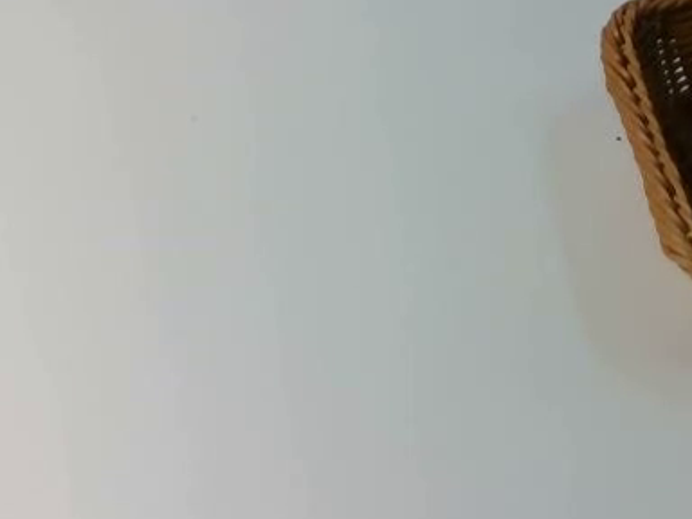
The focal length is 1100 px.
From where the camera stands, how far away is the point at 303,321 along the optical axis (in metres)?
0.525

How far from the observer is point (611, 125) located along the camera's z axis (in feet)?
1.886

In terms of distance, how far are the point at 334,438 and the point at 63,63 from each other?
14.04 inches

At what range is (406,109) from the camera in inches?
24.34

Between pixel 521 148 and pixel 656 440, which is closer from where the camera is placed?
pixel 656 440

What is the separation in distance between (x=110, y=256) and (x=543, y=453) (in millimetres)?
255

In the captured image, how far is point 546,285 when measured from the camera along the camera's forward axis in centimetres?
51.2

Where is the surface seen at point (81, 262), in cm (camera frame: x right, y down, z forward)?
(-13.7, 0.2, 58.3)

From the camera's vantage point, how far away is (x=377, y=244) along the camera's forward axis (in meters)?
0.552

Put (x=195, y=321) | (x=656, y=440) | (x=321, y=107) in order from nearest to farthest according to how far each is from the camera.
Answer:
(x=656, y=440) < (x=195, y=321) < (x=321, y=107)

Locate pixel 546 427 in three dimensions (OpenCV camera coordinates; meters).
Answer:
(0.084, 0.071, 0.460)

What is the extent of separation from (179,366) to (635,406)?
0.685 ft

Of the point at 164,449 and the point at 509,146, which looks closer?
the point at 164,449

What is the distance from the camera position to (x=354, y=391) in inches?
19.40

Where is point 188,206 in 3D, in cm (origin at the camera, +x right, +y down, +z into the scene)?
(-8.4, -2.8, 59.8)

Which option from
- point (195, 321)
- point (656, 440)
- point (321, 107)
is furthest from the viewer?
point (321, 107)

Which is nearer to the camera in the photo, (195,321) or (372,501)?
(372,501)

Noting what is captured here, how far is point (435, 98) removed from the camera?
621 millimetres

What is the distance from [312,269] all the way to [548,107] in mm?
161

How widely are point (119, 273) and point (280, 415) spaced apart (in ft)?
0.441

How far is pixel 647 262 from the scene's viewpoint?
50.8cm

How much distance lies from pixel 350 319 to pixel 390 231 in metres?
0.059

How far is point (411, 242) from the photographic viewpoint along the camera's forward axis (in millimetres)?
548
